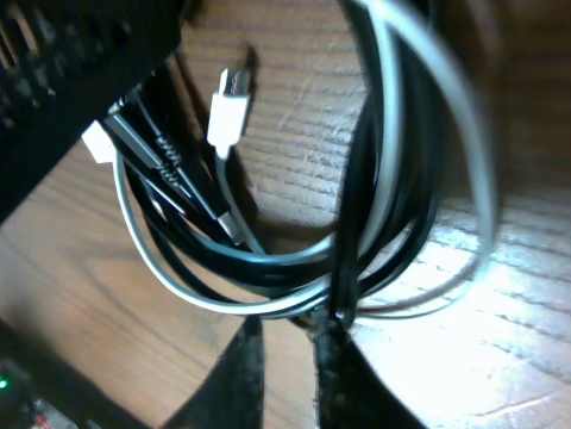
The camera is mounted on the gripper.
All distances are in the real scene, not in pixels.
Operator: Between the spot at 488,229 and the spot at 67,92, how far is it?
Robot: roughly 9.8cm
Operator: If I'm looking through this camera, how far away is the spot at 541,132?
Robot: roughly 7.8cm
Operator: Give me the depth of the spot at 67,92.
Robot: roughly 7.6cm
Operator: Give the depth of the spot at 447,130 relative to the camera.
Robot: roughly 8.6cm
